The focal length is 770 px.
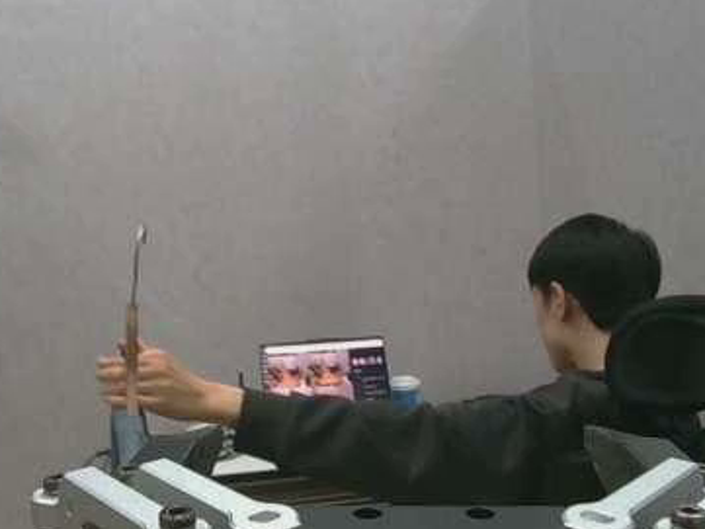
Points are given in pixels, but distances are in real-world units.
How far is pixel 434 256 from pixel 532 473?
1354 mm

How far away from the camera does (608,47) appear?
2000mm

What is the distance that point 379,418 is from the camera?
991 millimetres

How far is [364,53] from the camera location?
234.4 cm

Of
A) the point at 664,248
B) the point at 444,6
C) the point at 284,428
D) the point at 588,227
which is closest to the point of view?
the point at 284,428

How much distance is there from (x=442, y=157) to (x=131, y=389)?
5.520 feet

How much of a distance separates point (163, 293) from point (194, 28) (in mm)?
782

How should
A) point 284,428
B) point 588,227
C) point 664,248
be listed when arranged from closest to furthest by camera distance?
point 284,428 < point 588,227 < point 664,248

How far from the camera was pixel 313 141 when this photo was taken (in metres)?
2.31

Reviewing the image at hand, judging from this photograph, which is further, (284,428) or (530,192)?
(530,192)

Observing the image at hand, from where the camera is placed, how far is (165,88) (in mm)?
2224

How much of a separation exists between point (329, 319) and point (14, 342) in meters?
0.88

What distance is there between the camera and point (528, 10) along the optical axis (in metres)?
2.45

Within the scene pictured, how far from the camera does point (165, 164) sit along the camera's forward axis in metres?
2.22

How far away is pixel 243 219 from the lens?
225.8cm

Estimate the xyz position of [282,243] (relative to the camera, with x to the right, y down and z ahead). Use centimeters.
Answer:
(-20.8, -6.4, 228.0)

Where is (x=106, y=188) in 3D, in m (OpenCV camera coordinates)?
(-0.699, -0.217, 2.185)

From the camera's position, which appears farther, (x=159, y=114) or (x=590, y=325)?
(x=159, y=114)

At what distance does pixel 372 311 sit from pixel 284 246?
0.33 m

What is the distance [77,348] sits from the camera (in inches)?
84.98

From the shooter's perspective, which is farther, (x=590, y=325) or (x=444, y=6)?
(x=444, y=6)

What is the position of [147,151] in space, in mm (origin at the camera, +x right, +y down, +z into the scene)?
(-589, -326, 2209)

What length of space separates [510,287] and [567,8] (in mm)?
856
